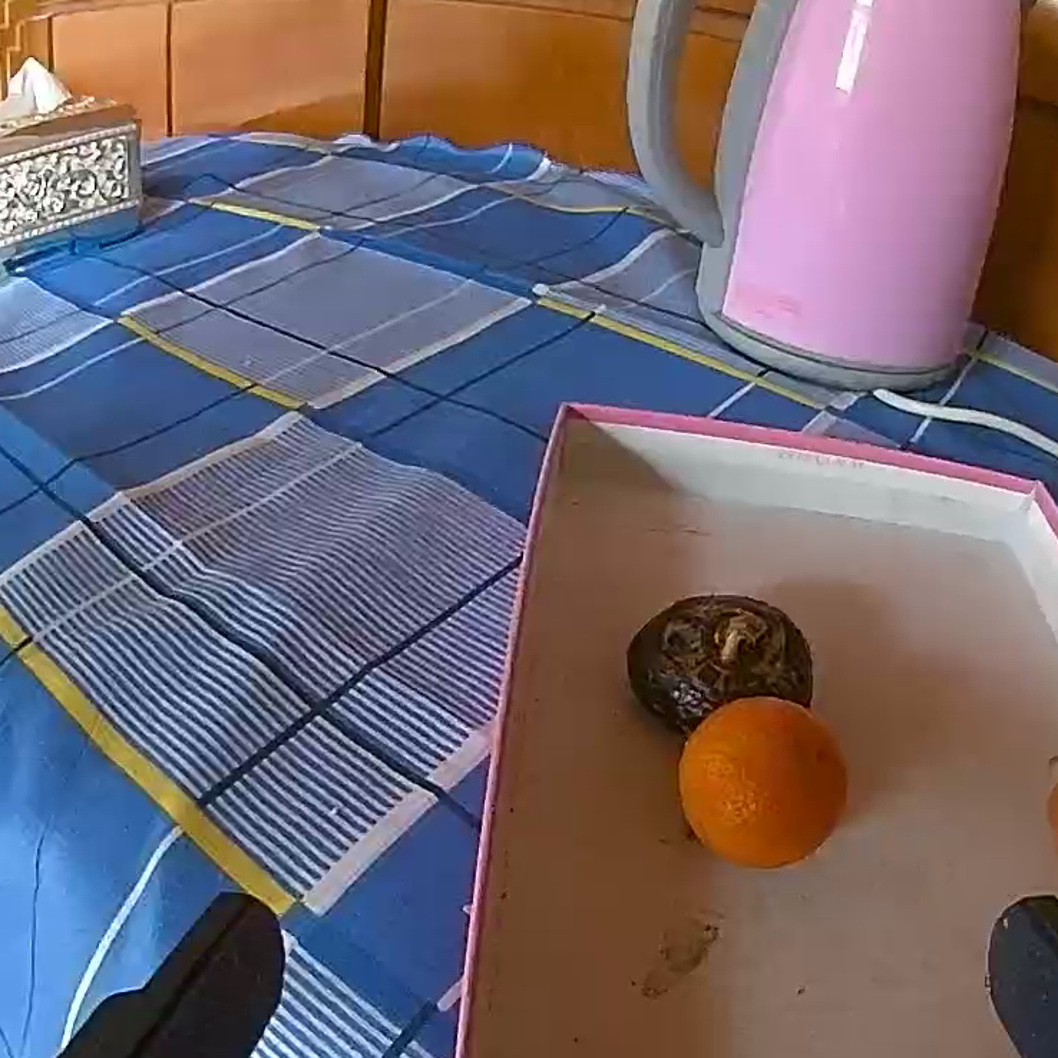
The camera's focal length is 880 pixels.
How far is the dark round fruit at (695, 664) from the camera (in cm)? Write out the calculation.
Physical span ~ 4.7 cm
Opposite edges: (630, 680), (803, 638)
Span in the image = sqrt((803 - 630)**2 + (680 - 638)**2) = 178 px
Depth = focal length * physical span / span in the image = 880 * 4.7 / 178 = 23.2 cm
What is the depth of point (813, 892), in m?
0.200
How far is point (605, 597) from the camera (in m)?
0.266
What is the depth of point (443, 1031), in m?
0.164
